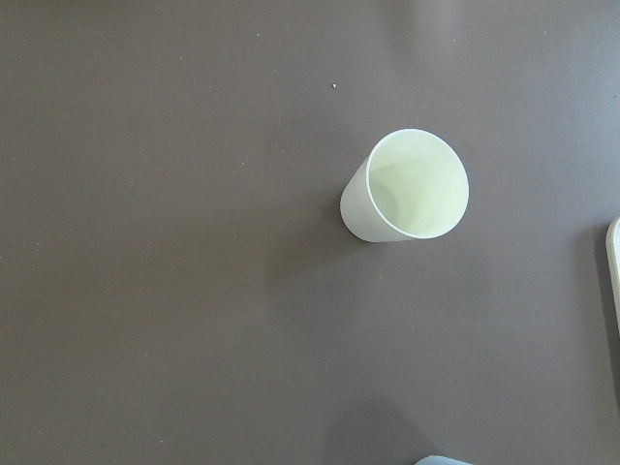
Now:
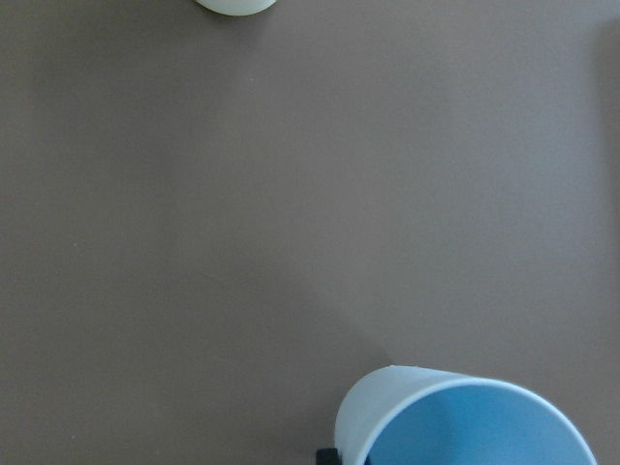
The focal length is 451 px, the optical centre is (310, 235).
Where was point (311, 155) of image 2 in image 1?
[414, 322]
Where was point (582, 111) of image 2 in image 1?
[569, 289]
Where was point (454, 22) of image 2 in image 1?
[494, 236]
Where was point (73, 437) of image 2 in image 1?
out of view
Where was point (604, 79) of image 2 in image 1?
[581, 268]
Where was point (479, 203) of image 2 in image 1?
[509, 350]
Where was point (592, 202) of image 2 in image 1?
[575, 348]
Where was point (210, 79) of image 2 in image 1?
[359, 278]
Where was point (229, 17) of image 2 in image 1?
[369, 239]
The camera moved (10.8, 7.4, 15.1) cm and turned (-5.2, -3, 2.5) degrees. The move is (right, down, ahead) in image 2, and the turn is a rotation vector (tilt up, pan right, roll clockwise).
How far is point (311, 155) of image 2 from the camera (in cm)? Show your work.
Same point in image 1: (414, 322)
Lens distortion: small
Corrected for the turn = (414, 322) rotated by (5.2, 3, -2.5) degrees = (441, 276)
Parallax in x = 441 - 311 = 130 px
Pixels from centre = 441 - 310 = 131 px
Depth = (focal length * move right - pixels from centre * move ahead) / parallax = (451 * 10.8 - 131 * 15.1) / 130 = (4870.8 - 1978.1) / 130 = 2892.7 / 130 = 22.3 cm
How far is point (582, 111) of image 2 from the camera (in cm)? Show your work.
Same point in image 1: (569, 289)
Lens distortion: small
Corrected for the turn = (569, 289) rotated by (5.2, 3, -2.5) degrees = (601, 237)
Parallax in y = 237 - 111 = 126 px
Pixels from centre = 237 - 235 = 2 px
Depth = (focal length * move down - pixels from centre * move ahead) / parallax = (451 * 7.4 - 2 * 15.1) / 126 = (3337.4 - 30.2) / 126 = 3307.2 / 126 = 26.2 cm
